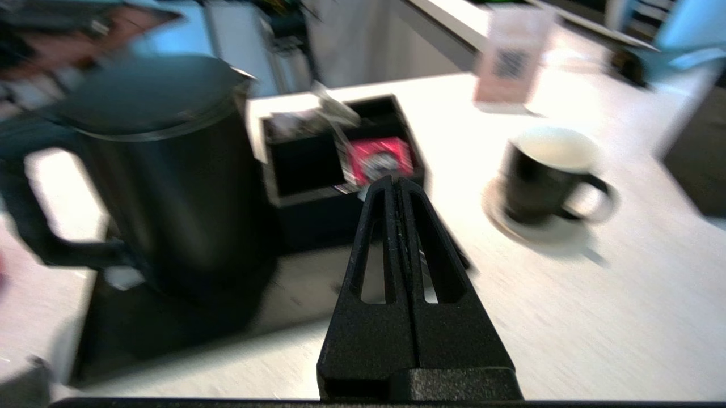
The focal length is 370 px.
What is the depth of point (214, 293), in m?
0.36
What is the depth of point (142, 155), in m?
0.25
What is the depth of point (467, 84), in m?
0.68
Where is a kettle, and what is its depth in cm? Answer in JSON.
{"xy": [150, 120], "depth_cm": 24.0}
